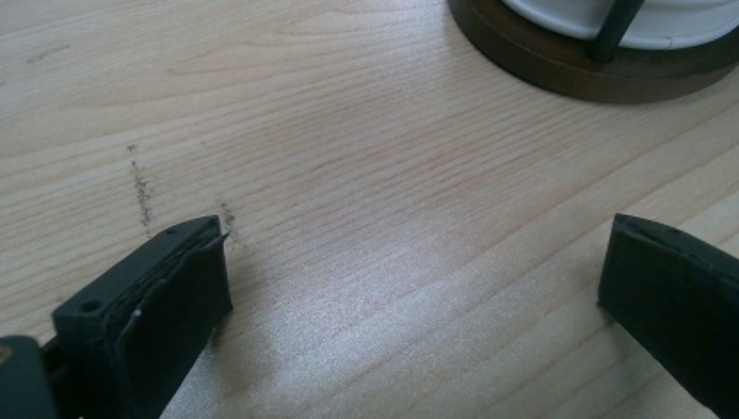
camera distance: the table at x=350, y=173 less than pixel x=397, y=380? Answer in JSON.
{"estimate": false}

